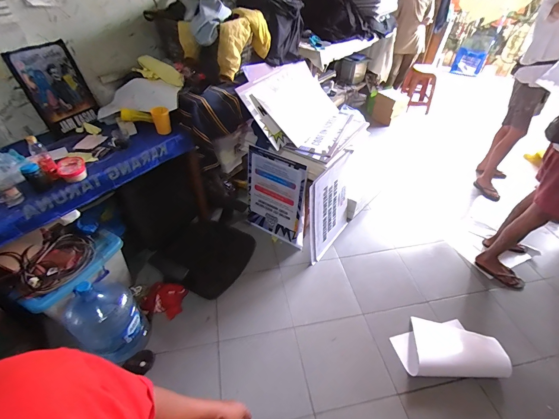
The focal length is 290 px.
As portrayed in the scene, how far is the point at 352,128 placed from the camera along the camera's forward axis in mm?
1896

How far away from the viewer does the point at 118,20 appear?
64.56 inches

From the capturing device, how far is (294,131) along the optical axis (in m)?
1.765

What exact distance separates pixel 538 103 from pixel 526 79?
0.657 ft

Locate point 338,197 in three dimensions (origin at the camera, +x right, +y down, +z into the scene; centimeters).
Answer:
(37.7, -8.0, 186.7)

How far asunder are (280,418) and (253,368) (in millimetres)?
236

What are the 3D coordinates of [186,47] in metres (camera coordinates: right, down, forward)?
(-0.486, -0.851, 1.538)

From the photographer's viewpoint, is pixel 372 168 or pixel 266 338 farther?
pixel 372 168

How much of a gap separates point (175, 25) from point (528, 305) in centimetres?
244.1

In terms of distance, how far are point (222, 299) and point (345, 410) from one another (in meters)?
0.825

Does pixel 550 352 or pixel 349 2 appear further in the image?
pixel 349 2

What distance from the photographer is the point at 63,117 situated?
147.1 cm

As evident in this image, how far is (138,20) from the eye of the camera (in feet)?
5.653

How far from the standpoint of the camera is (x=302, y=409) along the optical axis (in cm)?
130.5

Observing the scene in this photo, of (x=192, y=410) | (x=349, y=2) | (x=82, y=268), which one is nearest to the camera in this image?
(x=192, y=410)

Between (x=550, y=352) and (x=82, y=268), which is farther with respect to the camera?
(x=550, y=352)

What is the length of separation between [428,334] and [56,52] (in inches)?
91.43

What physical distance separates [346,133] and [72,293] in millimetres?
1689

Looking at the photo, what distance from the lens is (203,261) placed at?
5.588 feet

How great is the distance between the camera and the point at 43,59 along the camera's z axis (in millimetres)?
1327

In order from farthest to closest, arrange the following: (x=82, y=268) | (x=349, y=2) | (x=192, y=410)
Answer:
(x=349, y=2) → (x=82, y=268) → (x=192, y=410)

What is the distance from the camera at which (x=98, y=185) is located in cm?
127.5

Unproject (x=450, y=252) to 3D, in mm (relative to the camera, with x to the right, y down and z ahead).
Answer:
(1184, 298, 2038)
